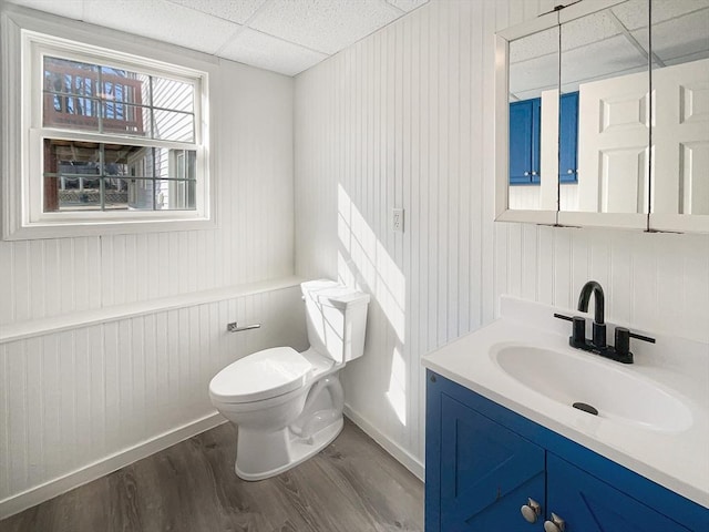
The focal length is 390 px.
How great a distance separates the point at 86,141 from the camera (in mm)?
2000

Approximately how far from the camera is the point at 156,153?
7.45 feet

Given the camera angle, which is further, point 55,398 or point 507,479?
point 55,398

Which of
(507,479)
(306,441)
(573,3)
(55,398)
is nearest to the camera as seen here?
(507,479)

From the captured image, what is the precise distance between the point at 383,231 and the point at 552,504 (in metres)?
1.38

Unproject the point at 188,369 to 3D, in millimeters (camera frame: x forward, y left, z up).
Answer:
(2154, 925, -578)

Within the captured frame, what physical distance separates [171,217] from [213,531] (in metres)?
1.64

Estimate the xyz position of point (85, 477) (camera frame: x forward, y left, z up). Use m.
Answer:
(1.85, 1.29, -1.01)

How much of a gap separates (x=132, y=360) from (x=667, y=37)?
243 centimetres

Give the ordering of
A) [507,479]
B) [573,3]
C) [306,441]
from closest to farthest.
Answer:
[507,479] < [573,3] < [306,441]

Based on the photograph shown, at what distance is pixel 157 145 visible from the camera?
224cm

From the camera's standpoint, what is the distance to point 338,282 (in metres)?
2.38

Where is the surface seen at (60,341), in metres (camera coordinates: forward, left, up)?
(1.75, 1.33, -0.34)

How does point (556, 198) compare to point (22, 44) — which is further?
point (22, 44)

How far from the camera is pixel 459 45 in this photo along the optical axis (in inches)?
62.2

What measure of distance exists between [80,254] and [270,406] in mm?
1236

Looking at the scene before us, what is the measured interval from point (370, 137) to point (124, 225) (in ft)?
4.55

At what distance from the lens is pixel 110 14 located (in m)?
1.82

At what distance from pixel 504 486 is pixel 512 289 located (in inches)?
28.5

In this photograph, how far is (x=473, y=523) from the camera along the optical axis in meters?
1.08

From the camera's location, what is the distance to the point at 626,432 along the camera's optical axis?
2.64 ft

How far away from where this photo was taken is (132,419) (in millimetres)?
1986

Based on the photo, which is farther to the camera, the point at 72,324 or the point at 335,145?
the point at 335,145
